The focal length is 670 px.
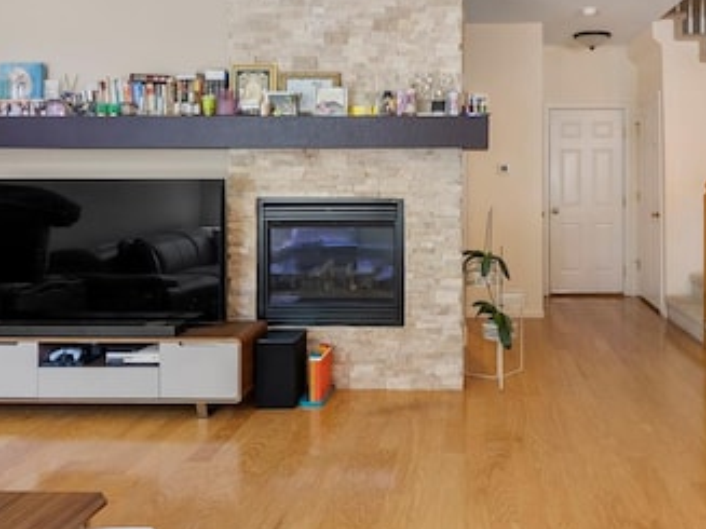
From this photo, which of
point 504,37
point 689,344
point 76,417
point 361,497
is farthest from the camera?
point 504,37

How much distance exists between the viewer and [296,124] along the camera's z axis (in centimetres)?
387

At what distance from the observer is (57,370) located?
407cm

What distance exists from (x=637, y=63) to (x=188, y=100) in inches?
187

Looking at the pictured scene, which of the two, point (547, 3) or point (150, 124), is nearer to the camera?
point (150, 124)

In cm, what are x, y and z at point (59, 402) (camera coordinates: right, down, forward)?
(-159, 74, 420)

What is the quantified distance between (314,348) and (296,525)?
61.4 inches

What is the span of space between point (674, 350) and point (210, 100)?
3.68 m

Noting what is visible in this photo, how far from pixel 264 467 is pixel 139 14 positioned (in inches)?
112

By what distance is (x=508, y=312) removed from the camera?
4.98 metres

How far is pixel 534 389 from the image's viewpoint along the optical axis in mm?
4078

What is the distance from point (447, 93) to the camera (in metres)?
3.87

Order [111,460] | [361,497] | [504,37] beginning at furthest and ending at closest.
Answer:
[504,37]
[111,460]
[361,497]

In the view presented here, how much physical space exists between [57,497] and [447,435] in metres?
1.83

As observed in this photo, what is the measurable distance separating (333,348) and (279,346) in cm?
41

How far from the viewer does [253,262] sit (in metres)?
4.28

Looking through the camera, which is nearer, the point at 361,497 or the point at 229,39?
the point at 361,497

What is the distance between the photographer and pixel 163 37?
4.29 m

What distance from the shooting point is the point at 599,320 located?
5.85 m

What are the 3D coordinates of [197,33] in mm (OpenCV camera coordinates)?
(-946, -1450, 4250)

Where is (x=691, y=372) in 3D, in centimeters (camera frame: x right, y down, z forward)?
(226, 73, 422)

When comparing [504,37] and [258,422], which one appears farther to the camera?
[504,37]

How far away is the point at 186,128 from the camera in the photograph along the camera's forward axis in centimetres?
399
